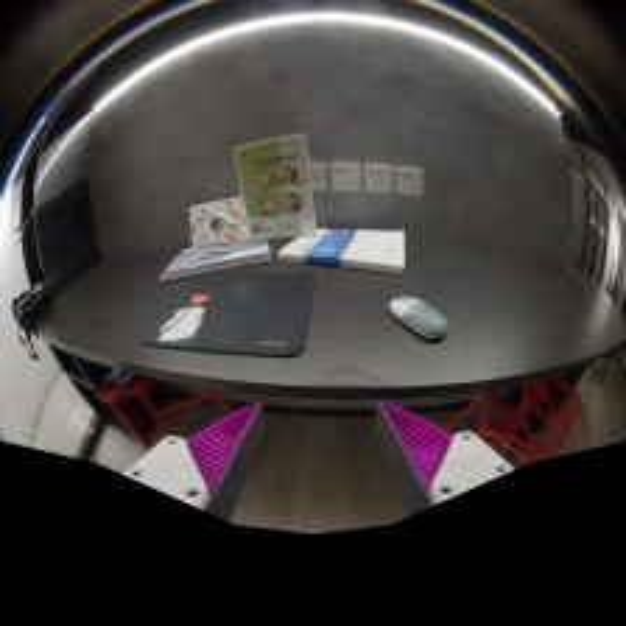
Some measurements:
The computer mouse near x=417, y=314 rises 2.7 cm from the table.
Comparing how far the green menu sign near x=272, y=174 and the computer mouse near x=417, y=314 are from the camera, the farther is the green menu sign.
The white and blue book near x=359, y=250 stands 3.5 cm high.
